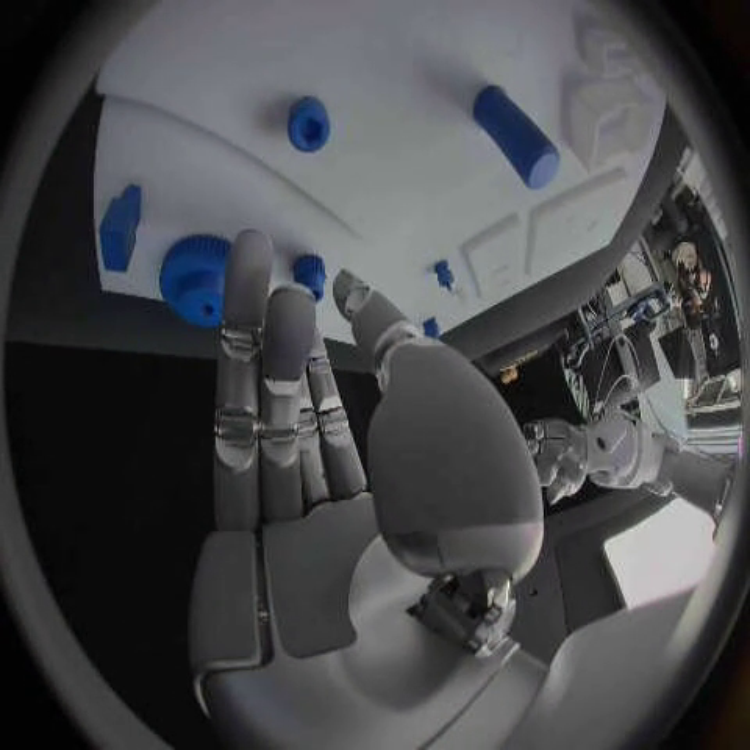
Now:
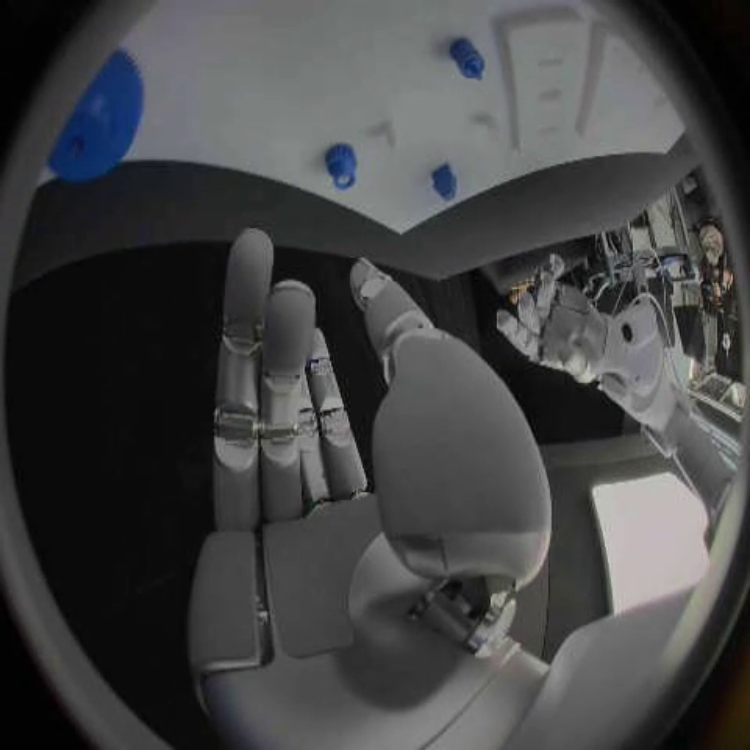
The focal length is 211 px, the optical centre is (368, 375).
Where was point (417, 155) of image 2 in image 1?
[412, 318]
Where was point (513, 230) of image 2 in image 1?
[490, 336]
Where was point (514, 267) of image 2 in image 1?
[501, 352]
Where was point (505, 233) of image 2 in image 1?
[484, 340]
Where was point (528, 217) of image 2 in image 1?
[502, 326]
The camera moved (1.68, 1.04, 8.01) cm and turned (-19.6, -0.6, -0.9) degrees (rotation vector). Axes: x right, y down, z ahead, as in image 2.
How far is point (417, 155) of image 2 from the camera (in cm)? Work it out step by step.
Same point in image 1: (412, 318)
Lens distortion: too large to triangulate
Depth ≈ 13.3 cm
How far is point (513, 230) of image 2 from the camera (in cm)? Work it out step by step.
Same point in image 1: (490, 336)
Lens distortion: too large to triangulate
Depth ≈ 31.3 cm
